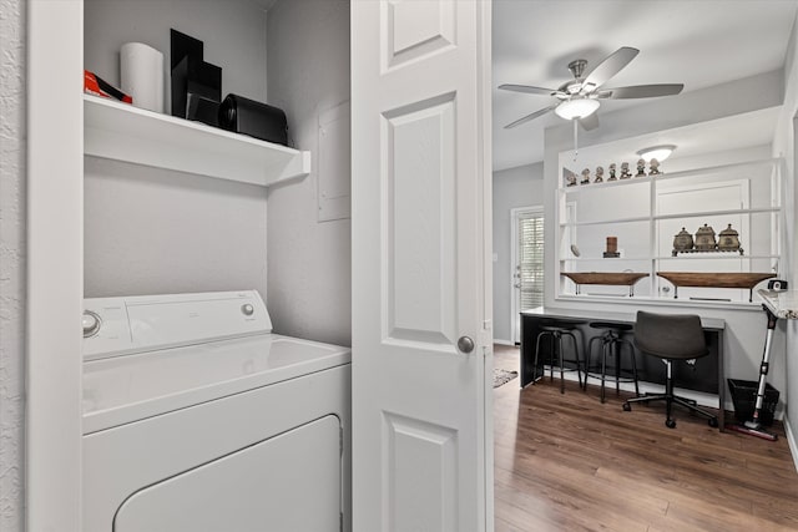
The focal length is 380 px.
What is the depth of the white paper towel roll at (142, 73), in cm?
134.3
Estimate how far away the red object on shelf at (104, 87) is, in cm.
120.5
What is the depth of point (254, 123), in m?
1.50
